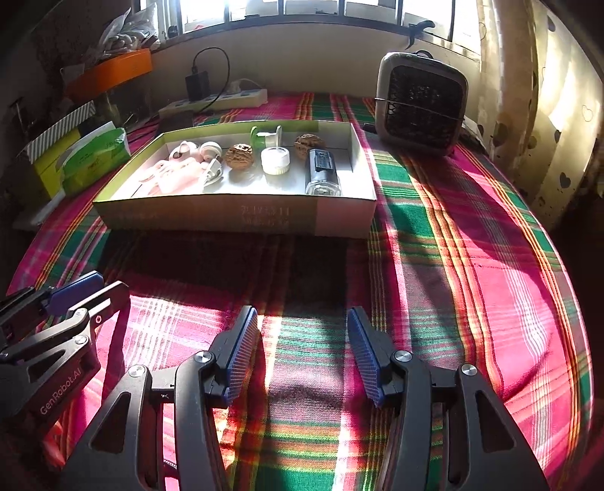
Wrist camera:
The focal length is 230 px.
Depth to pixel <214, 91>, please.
Looks like 47.0 centimetres.
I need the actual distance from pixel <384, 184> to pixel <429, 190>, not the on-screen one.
That's roughly 5.0 centimetres.
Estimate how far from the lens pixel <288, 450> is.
Looks like 8.1 centimetres.
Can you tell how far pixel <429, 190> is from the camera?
Estimated at 20.6 centimetres.
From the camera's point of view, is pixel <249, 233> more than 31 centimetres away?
no
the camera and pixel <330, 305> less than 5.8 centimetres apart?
no
